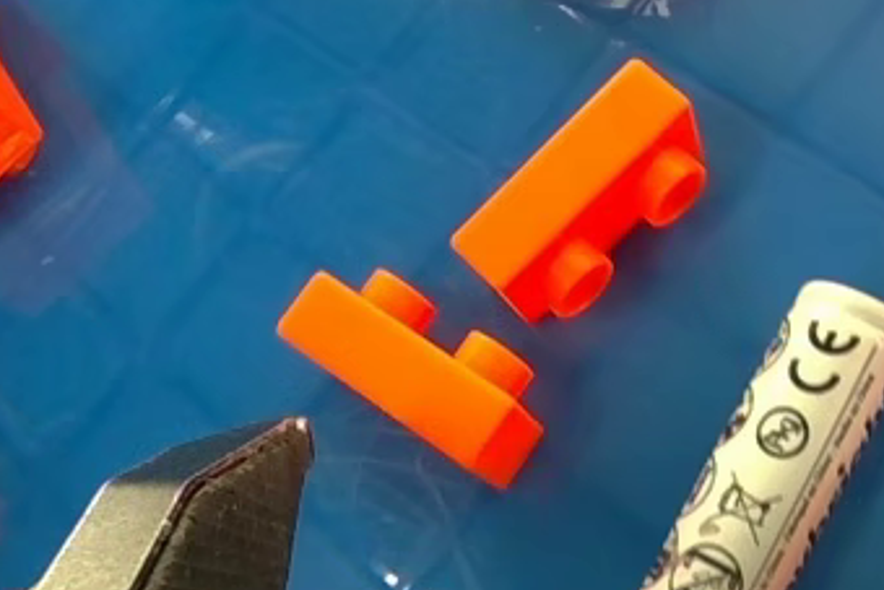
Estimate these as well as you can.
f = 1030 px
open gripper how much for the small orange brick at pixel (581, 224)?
0.6 inches

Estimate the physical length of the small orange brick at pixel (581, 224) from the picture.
1.3 inches

